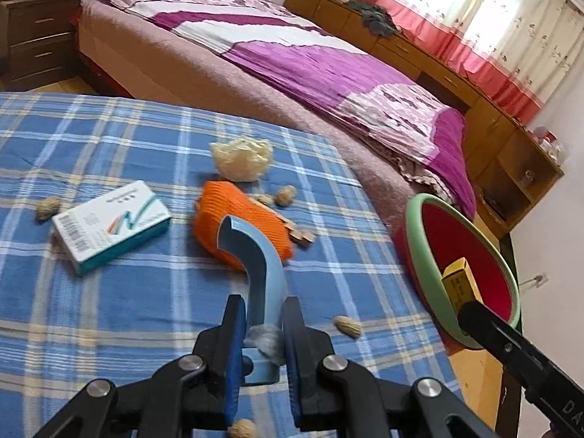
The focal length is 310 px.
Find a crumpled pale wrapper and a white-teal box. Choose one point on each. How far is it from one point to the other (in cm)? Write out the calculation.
Crumpled pale wrapper: pixel (240, 155), depth ≈ 30.0 cm
White-teal box: pixel (112, 226), depth ≈ 21.4 cm
Difference across the image ≈ 11.6 cm
Depth difference = 30.0 - 21.4 = 8.6 cm
Straight-line distance = √(difference across the image² + depth difference²) = √(11.6² + 8.6²) = 14.4 cm
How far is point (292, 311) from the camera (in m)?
0.110
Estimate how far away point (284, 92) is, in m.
0.843
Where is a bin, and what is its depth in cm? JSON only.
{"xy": [425, 266], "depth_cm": 31.4}
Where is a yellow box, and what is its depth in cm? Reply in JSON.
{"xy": [459, 277], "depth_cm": 15.2}
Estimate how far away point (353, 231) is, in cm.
35.5
